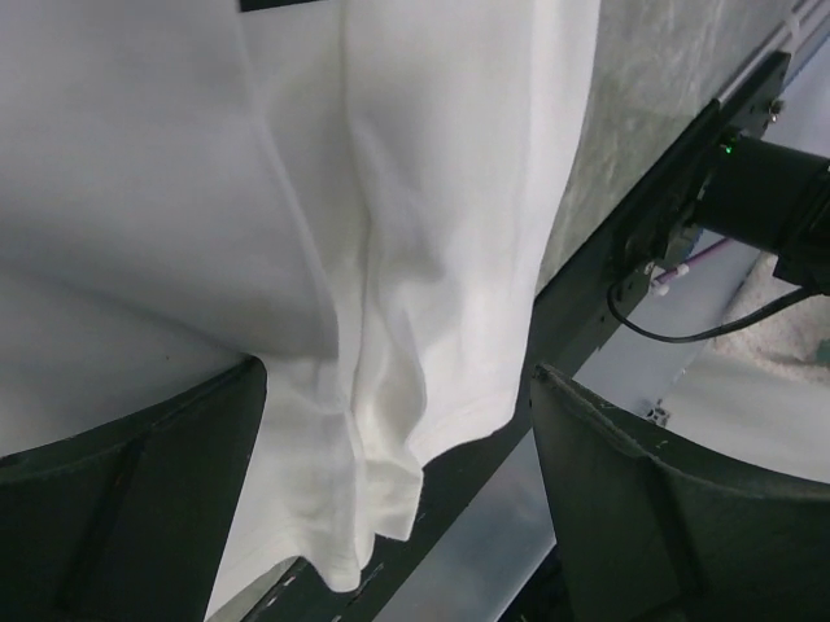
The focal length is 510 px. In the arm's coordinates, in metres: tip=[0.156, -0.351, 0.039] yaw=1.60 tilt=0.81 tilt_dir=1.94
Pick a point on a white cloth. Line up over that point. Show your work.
White cloth: pixel (315, 188)
Where the gripper would land: (339, 334)
Gap right in the image ≈ 0.001 m
Gap up in the image ≈ 0.048 m
Image right, in the arm's axes = (cos(yaw), sin(yaw)) = (cos(1.60), sin(1.60)) = (-0.029, 1.000)
Image up, in the arm's axes = (-sin(yaw), cos(yaw)) = (-1.000, -0.029)
Move = gap right × image right + gap up × image up = 0.001 × (-0.029, 1.000) + 0.048 × (-1.000, -0.029) = (-0.048, 0.000) m
Goal = tip + move = (0.156, -0.351) + (-0.048, 0.000) = (0.108, -0.351) m
Length of the move = √((-0.048)² + 0.000²) = 0.048 m
Lined up before the move (within 0.02 m)? 0.048 ≥ 0.02, so no
